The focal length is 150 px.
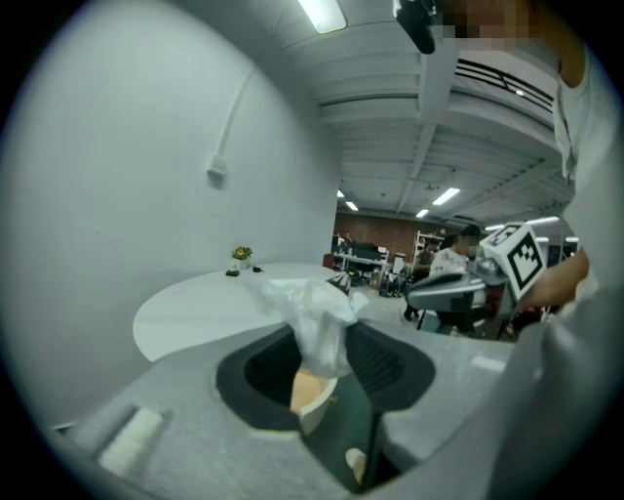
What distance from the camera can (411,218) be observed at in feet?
14.902

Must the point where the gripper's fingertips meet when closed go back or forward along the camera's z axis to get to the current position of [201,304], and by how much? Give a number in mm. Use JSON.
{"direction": "forward", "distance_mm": 311}

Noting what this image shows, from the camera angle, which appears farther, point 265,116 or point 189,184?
point 265,116

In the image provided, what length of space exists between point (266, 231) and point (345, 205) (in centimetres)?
406.3

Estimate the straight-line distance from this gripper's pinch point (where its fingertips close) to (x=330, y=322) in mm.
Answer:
17

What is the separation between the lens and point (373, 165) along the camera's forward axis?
2642 millimetres

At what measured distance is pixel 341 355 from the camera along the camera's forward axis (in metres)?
0.097

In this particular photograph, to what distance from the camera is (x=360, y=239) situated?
4.965 meters

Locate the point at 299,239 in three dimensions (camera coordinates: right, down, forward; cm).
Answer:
(-17.3, -8.4, 152.4)

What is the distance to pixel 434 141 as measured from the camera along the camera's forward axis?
144.4 centimetres

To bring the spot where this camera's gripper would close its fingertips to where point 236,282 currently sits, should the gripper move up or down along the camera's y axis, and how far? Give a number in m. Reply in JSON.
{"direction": "down", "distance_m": 0.120}

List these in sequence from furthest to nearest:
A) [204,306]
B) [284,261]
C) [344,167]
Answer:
[344,167] → [284,261] → [204,306]

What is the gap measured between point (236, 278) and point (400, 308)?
3.131 meters

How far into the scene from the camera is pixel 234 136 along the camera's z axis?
667 mm

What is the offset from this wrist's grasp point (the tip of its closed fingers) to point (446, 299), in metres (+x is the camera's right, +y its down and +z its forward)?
(0.154, 0.011, 0.032)

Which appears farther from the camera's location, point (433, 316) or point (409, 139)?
point (409, 139)

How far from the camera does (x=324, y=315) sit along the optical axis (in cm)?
9.2

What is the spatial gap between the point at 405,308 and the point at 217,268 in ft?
10.818

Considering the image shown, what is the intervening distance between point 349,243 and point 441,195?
2722 mm

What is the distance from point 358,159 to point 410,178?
43.57 inches

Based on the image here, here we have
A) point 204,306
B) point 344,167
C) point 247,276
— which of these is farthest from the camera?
point 344,167

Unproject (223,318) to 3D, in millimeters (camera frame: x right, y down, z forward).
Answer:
(-287, 221, 386)

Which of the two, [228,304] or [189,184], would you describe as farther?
[189,184]

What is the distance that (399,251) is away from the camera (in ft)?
15.870

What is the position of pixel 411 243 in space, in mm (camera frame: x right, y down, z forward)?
(3420, -146, 4722)

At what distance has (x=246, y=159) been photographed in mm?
788

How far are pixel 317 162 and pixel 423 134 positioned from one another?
1.416m
